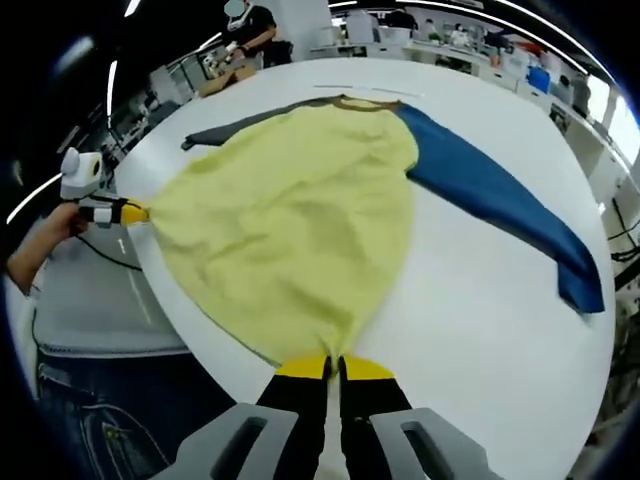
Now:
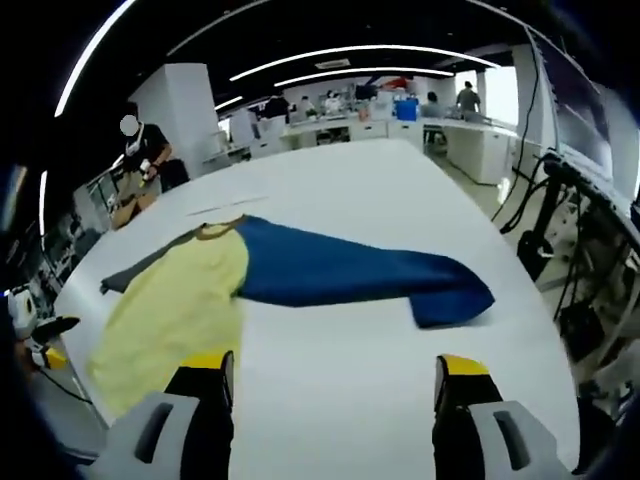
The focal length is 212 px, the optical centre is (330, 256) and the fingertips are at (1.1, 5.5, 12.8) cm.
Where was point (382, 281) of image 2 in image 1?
[546, 237]
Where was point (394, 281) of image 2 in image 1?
[554, 243]
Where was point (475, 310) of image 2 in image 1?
[591, 308]
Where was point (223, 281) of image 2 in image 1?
[389, 155]
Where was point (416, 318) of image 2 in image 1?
[560, 287]
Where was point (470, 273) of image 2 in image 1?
[596, 275]
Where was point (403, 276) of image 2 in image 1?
[560, 243]
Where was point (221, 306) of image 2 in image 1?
[391, 179]
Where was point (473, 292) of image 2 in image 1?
[593, 291]
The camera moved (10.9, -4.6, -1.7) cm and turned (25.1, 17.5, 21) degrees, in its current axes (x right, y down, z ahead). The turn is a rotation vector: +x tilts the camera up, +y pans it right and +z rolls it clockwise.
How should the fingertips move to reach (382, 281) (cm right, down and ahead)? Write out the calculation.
In image 1: (546, 237)
Lens distortion: too large to triangulate
Depth by eye ~ 21.0 cm
Right of the camera ~ 5.3 cm
Down from the camera ~ 2.5 cm
Offset = (right, down, depth) - fingertips = (5.3, 2.5, 21.0) - (1.1, 5.5, 12.8) = (4.2, -3.0, 8.2) cm
Between the fingers? no
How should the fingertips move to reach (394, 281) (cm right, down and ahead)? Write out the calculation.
In image 1: (554, 243)
Lens distortion: too large to triangulate
Depth by eye ~ 20.7 cm
Right of the camera ~ 6.5 cm
Down from the camera ~ 2.5 cm
Offset = (right, down, depth) - fingertips = (6.5, 2.5, 20.7) - (1.1, 5.5, 12.8) = (5.4, -3.0, 7.9) cm
Between the fingers? no
